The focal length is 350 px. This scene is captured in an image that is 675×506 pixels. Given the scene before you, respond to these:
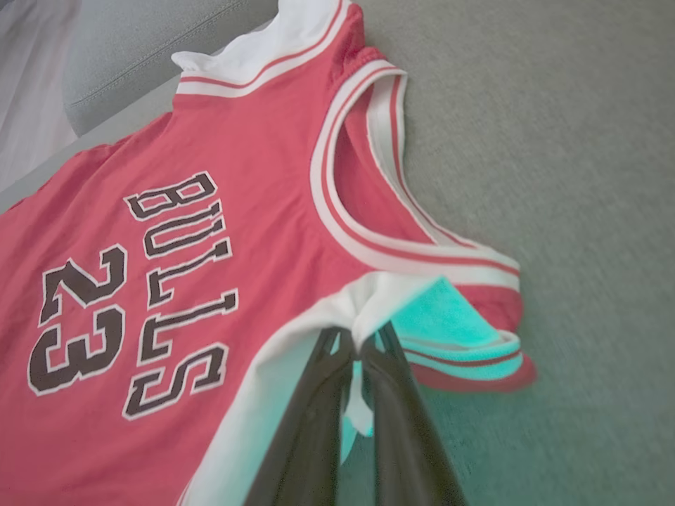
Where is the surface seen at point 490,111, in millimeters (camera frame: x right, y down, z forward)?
(85, -79, 195)

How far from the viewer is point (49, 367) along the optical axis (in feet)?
0.718

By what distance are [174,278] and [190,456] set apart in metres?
0.101

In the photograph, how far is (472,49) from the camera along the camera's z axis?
0.724 feet

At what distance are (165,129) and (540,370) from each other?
11.77 inches

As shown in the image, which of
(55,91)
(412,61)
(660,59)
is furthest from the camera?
(55,91)

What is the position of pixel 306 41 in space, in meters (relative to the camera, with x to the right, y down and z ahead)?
(-0.022, -0.153, 0.262)

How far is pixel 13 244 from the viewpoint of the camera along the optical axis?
27.9 centimetres

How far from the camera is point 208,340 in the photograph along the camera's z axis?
18.7 cm

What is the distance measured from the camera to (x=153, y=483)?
0.167m

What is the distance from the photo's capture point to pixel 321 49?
9.93 inches

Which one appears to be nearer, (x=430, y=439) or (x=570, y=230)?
(x=430, y=439)

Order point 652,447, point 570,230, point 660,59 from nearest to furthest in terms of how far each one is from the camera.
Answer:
point 652,447, point 570,230, point 660,59

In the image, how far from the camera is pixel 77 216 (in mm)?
266

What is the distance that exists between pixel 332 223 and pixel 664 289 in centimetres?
14.8

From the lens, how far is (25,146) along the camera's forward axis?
1397 mm

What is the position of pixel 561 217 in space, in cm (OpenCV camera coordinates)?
(10.4, -1.7, 15.8)

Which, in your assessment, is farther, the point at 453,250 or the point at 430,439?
the point at 453,250

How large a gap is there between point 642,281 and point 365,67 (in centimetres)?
18.5

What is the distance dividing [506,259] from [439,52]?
15.8 centimetres

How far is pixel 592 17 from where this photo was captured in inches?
8.03

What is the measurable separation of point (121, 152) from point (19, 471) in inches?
8.89
